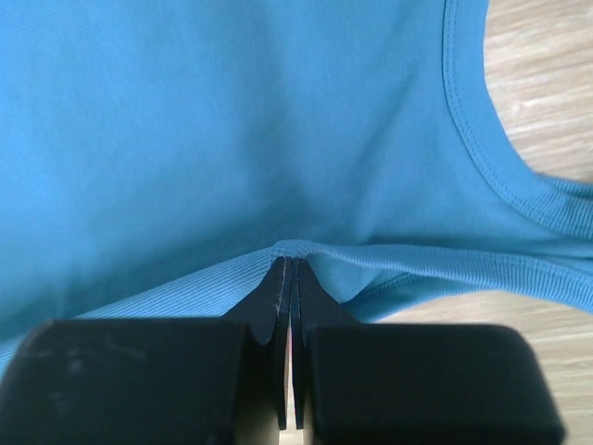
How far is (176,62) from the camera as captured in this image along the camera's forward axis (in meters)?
0.179

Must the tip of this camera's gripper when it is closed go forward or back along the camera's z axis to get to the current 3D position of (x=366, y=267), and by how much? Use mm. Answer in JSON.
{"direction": "forward", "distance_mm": 46}

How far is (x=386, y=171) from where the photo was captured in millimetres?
189

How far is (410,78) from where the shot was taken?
6.75 inches

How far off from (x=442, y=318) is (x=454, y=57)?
0.476 ft

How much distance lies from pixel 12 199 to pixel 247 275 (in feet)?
0.513

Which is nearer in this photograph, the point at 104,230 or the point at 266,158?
the point at 266,158

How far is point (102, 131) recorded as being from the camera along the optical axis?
19.6 cm

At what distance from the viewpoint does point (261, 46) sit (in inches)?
6.80

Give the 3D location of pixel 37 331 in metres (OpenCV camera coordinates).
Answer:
(-0.026, 0.011, 0.036)

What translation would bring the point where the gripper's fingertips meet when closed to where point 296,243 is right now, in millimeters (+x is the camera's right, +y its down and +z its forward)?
(2, -8, 23)

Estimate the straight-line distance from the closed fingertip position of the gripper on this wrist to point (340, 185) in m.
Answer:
0.064

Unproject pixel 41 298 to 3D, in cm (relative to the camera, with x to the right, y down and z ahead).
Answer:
(-16.7, 4.9, 23.3)

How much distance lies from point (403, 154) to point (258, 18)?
96 millimetres

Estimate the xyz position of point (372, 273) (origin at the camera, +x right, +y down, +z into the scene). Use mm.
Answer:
(40, 28, 198)

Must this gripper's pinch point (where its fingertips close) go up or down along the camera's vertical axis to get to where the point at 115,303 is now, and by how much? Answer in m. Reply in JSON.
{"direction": "down", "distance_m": 0.030}

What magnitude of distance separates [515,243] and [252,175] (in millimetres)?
147

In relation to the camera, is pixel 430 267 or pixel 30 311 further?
pixel 30 311

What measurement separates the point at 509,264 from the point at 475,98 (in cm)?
8.6

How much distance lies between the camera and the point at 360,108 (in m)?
0.179

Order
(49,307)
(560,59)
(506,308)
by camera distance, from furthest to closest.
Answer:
(49,307) → (506,308) → (560,59)

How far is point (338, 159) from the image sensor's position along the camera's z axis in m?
0.189

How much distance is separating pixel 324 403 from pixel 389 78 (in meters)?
0.169

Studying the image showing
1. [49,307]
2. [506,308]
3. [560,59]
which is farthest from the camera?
[49,307]

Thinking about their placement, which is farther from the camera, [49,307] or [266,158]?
[49,307]

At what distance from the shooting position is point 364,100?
0.581ft

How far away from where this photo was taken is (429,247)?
0.194 m
